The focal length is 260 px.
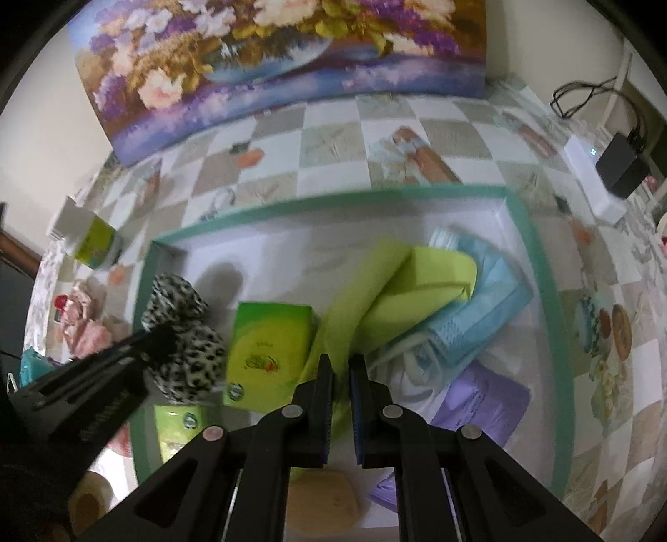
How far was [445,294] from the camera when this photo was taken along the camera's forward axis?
12.0cm

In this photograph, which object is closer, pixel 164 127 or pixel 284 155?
pixel 284 155

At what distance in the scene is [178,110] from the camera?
0.244 meters

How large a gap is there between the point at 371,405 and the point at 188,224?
23.0cm

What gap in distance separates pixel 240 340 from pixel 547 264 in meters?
0.195

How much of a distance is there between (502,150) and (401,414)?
10.37 inches

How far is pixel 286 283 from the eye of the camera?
172mm

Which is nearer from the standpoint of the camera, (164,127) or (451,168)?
(451,168)

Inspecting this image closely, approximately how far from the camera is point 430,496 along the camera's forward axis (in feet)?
0.137

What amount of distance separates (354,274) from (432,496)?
138 millimetres

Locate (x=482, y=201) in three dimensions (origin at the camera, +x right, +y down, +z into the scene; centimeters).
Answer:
(10.6, -6.8, 15.8)

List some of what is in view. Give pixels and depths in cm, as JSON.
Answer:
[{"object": "green cloth", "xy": [399, 287], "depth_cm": 13.4}]

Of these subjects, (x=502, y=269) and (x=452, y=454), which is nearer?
(x=452, y=454)

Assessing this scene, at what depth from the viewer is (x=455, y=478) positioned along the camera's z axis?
5.4 centimetres

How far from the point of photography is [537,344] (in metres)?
0.130

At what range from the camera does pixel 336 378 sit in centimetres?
10.8

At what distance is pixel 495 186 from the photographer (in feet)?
0.476

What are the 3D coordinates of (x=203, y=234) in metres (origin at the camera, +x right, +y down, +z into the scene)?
(-0.108, -0.047, 0.182)
